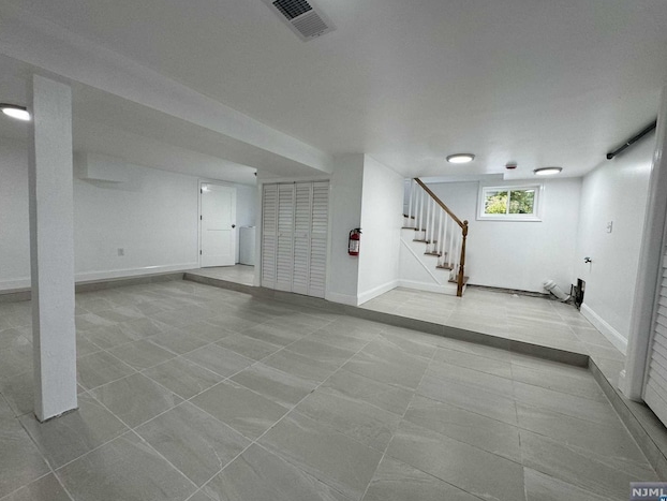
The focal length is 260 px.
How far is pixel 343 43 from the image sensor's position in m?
1.50

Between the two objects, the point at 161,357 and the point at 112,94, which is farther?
the point at 161,357

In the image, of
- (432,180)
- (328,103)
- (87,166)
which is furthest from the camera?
(432,180)

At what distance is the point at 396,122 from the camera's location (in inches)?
102

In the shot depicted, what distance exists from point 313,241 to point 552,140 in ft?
10.7

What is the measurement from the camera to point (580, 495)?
49.8 inches

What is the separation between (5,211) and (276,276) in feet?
13.1

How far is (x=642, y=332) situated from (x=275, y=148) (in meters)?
3.49

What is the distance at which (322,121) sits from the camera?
8.71 ft

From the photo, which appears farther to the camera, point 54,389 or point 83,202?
point 83,202

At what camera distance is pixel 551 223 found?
480cm

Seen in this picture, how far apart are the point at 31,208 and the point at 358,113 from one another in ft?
7.88

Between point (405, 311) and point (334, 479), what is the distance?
2578mm

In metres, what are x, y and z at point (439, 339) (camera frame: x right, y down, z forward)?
(1.25, 1.05, 3.09)

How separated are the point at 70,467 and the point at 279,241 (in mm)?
3534

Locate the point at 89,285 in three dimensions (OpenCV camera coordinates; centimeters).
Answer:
(-419, 60, 457)

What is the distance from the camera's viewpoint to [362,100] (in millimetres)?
2163

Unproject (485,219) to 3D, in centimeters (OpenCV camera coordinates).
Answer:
(314, -65, 536)

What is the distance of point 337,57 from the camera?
1.63 metres

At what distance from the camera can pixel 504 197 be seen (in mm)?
5289

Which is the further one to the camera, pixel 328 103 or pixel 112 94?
pixel 328 103

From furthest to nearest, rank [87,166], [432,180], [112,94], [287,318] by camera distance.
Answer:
[432,180] > [87,166] > [287,318] > [112,94]

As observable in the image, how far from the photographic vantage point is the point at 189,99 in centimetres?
212
